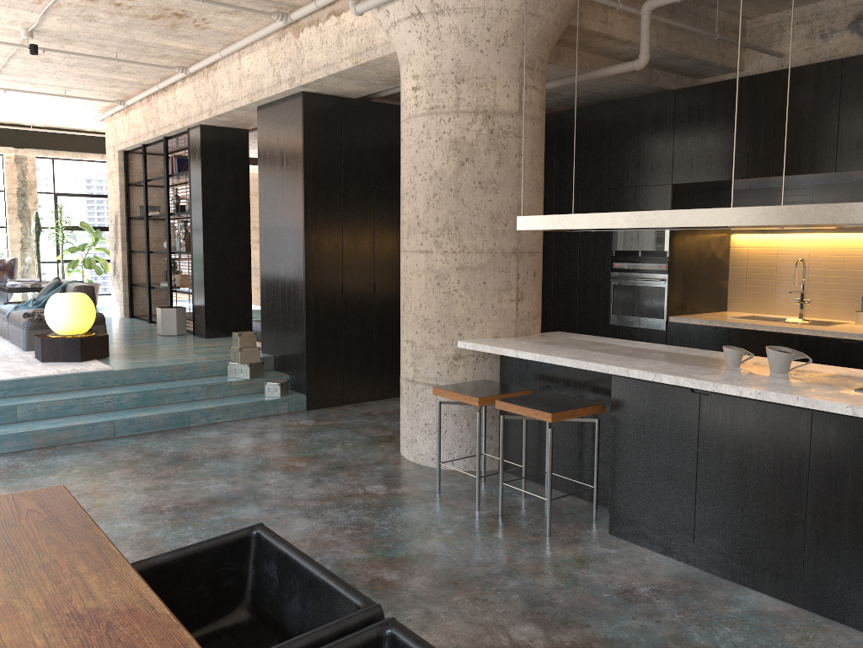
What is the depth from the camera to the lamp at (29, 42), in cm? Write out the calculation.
Opposite edges: (24, 28), (33, 55)
Real size across the line of sight ≈ 27.4 cm
Size in pixels = √((33 - 24)² + (55 - 28)²) = 28 px
Focal length ≈ 750 px
Depth = focal length · real size / size in pixels = 750 · 27.4 / 28 = 733.9 cm
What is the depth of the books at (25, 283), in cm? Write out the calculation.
Opposite edges: (5, 283), (41, 282)
Real size across the line of sight ≈ 48.0 cm
Size in pixels = √((41 - 5)² + (283 - 282)²) = 36 px
Depth = focal length · real size / size in pixels = 750 · 48.0 / 36 = 1000.0 cm
